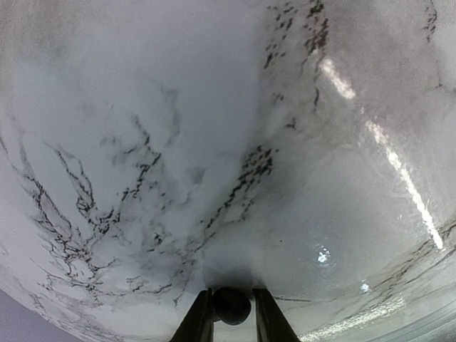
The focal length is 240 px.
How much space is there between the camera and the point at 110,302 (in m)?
0.123

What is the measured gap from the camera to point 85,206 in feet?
0.236

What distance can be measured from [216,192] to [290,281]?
0.163 feet

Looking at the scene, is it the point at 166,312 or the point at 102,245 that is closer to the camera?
the point at 102,245

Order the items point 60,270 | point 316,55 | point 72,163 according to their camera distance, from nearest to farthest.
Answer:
1. point 316,55
2. point 72,163
3. point 60,270

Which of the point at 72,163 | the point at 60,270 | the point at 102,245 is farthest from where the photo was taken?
the point at 60,270

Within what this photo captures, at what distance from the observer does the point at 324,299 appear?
91mm

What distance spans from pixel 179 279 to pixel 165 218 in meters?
0.037

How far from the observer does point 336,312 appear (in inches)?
3.95

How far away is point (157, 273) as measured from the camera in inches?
3.55

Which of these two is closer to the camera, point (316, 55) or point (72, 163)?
point (316, 55)

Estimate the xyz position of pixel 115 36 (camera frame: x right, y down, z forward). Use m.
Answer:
(-0.024, -0.029, 0.041)

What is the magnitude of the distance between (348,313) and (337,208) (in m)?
0.082

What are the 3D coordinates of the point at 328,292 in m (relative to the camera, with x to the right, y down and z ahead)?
(0.041, 0.050, 0.088)

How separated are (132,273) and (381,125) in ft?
0.349

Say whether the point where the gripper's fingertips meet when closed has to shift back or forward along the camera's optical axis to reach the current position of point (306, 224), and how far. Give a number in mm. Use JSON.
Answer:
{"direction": "back", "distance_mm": 28}

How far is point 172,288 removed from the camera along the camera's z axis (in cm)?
9.7

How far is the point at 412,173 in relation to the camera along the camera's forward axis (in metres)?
0.051

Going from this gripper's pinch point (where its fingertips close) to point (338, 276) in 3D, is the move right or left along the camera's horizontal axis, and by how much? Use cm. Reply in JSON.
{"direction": "right", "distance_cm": 3.9}

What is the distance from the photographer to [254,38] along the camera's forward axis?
0.039m

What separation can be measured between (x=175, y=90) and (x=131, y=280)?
0.092 m

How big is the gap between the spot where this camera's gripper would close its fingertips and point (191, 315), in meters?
0.027

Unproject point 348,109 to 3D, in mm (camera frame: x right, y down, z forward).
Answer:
(24, -14, 45)

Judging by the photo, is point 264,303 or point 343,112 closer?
point 343,112

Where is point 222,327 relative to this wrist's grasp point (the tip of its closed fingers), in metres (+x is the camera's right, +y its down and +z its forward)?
(-0.007, 0.035, 0.028)

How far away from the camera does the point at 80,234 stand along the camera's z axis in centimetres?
8.3

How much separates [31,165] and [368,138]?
0.337 feet
